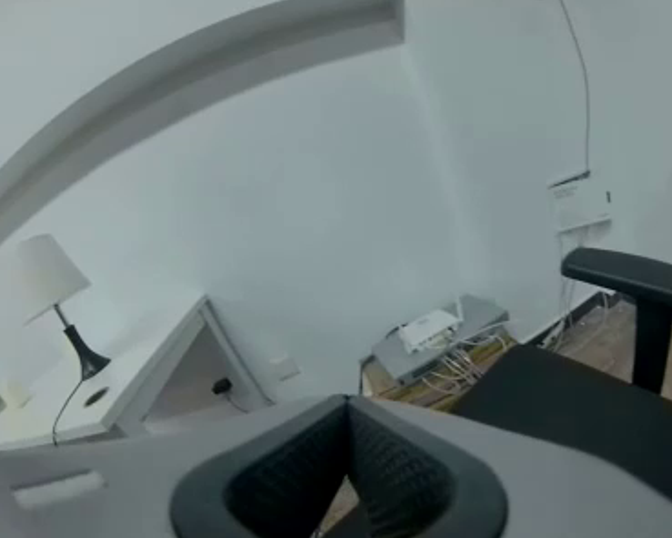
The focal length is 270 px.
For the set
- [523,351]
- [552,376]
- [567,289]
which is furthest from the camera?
[567,289]

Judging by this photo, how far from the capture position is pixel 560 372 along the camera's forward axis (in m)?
0.355

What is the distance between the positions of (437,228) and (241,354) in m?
0.844

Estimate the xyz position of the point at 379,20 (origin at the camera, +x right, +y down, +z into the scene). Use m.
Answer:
(0.135, -0.808, 0.700)

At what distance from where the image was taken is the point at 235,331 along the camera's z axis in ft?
3.081

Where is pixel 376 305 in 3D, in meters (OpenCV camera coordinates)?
(0.143, 0.131, 0.964)

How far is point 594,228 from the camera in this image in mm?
828

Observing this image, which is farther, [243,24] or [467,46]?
[467,46]

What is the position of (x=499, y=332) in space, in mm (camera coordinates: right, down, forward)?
(512, 202, 766)

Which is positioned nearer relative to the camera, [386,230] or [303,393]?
[386,230]

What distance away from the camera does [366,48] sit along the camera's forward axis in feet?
2.381

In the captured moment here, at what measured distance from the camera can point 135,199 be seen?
776 millimetres

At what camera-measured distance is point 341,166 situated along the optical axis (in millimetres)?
825

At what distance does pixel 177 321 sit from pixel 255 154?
0.541m

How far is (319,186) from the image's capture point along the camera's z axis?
0.836 metres

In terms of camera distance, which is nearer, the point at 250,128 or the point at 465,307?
the point at 250,128

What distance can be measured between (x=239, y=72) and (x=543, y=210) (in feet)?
3.731

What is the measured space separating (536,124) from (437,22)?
48.5 cm

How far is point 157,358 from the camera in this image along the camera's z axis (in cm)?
53.7

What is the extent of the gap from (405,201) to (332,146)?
0.972ft

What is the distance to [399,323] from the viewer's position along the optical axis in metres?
0.993

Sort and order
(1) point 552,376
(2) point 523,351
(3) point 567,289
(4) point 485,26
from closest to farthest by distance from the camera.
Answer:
(1) point 552,376
(2) point 523,351
(4) point 485,26
(3) point 567,289

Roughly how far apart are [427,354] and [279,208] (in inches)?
24.95
